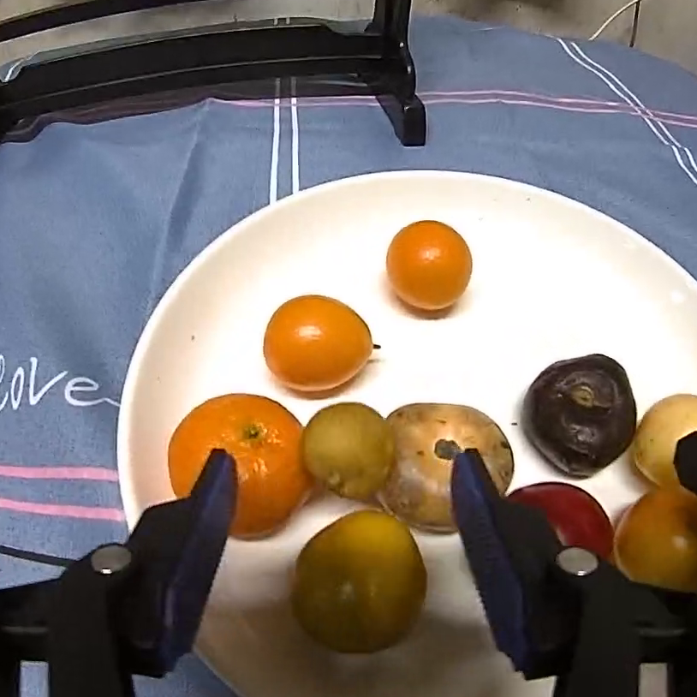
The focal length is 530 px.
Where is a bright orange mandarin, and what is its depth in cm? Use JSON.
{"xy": [253, 429], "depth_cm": 14.8}
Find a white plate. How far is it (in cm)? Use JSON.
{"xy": [562, 282], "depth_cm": 24.0}
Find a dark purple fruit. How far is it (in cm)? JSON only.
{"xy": [577, 405], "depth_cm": 17.4}
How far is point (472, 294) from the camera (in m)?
0.24
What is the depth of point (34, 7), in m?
0.78
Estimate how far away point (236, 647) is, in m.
0.12
